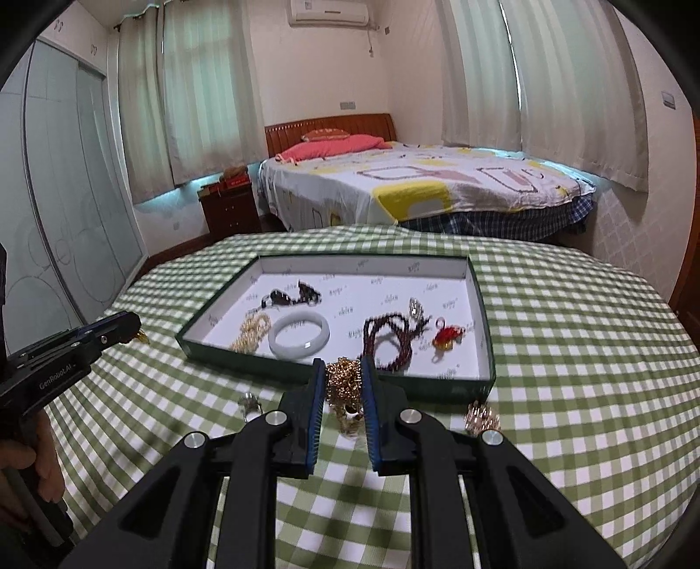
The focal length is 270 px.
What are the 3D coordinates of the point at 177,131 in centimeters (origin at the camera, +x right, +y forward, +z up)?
(-142.1, 165.7, 147.1)

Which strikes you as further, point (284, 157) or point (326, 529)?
point (284, 157)

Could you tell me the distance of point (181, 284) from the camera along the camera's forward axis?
476 millimetres

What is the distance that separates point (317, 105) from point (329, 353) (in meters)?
2.753

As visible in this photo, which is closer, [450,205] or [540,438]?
[540,438]

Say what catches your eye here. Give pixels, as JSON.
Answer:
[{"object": "ring", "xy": [249, 402]}, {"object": "gold chain", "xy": [344, 385]}]

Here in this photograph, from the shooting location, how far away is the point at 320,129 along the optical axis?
224.0 cm

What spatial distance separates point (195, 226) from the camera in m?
2.252

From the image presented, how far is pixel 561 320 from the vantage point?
24.8cm

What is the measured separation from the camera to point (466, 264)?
1.098 ft

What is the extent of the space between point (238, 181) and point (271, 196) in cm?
41.7

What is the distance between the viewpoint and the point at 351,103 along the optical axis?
2.253 m

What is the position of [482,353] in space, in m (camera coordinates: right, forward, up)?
(0.130, 0.219, -0.049)

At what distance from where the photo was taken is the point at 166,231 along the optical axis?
2.143 meters

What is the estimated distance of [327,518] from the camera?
0.449 feet

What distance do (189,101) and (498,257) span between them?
2.610 metres

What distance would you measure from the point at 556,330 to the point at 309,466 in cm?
31.4

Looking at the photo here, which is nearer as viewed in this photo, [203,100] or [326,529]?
[326,529]
